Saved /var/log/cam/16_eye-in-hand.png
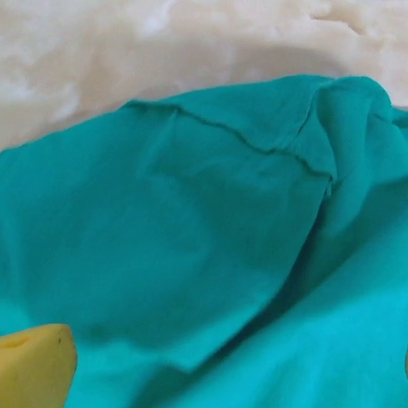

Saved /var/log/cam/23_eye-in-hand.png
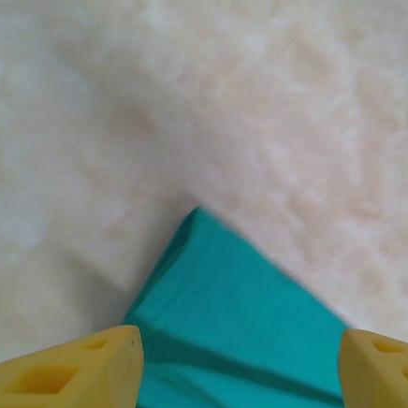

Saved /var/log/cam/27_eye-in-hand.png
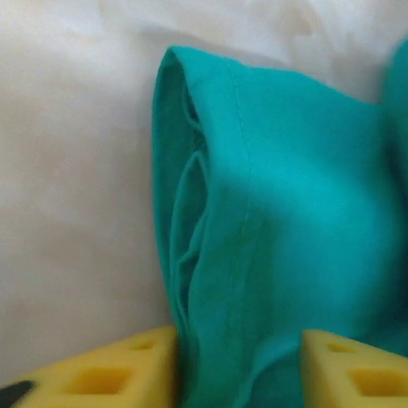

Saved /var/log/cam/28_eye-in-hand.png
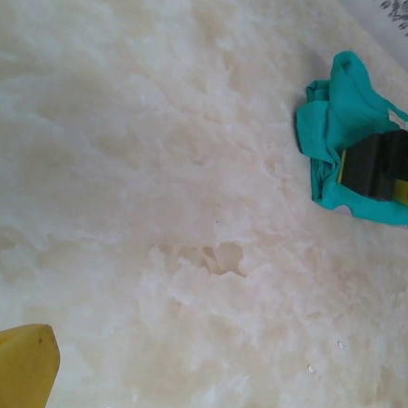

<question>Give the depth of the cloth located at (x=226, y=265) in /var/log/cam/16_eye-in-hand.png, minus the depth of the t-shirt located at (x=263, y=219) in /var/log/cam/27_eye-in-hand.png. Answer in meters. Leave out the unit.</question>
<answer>0.064</answer>
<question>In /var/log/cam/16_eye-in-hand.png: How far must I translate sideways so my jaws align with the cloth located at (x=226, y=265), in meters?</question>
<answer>left 0.006</answer>
